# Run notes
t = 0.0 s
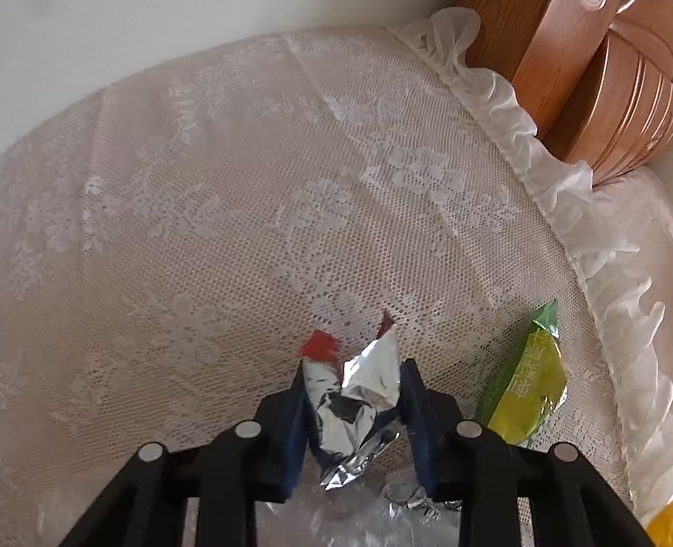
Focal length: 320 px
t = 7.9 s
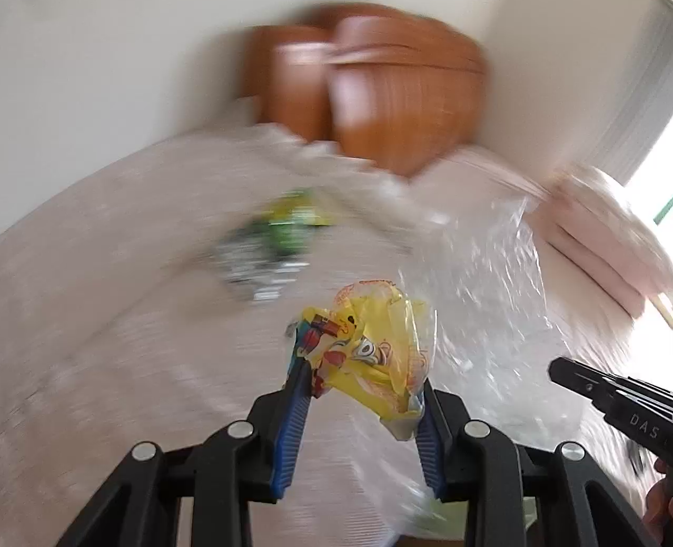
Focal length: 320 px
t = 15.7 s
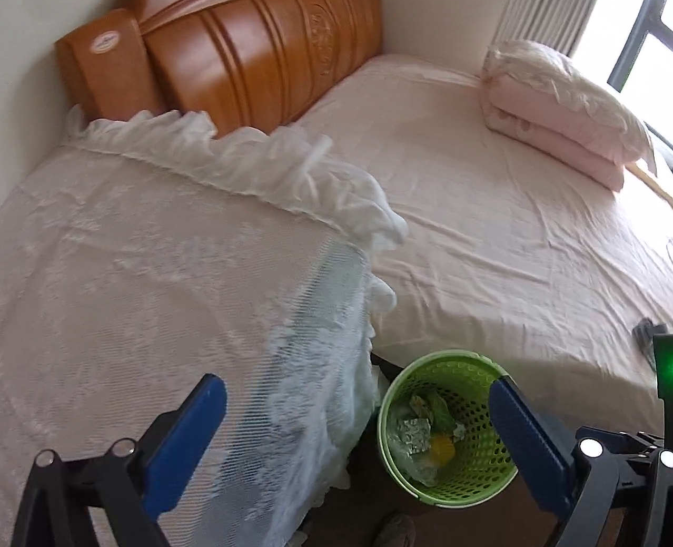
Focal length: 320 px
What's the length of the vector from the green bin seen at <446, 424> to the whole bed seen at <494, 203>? ~0.578 m
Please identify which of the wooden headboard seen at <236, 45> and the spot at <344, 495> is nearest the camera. The wooden headboard seen at <236, 45> is closer to the camera.
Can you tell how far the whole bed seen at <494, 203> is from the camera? Approximately 0.789 m.
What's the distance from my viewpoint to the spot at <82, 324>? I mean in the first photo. Somewhere near 0.126 m.
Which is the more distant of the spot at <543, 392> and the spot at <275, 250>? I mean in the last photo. the spot at <543, 392>
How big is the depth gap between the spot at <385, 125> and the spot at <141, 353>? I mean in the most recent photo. by 0.744 m
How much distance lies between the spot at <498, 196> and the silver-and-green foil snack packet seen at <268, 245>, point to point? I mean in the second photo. Close to 1.252 m.
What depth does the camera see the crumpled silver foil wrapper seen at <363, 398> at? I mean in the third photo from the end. The depth is 0.098 m.
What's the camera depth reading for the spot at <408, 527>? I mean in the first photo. Around 0.119 m.
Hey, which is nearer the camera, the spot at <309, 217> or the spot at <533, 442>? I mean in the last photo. The spot at <533, 442> is closer to the camera.
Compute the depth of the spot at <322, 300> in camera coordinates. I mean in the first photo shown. Depth: 0.149 m.
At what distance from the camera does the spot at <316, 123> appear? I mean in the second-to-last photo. Roughly 0.615 m.
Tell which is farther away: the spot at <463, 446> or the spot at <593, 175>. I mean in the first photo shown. The spot at <593, 175>, it's more distant.
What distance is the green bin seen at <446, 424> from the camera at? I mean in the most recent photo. I'd estimate 0.624 m.
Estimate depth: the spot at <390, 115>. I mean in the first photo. Approximately 0.200 m.
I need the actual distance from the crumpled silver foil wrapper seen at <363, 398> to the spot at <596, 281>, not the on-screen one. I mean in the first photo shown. I'd say 0.196 m.
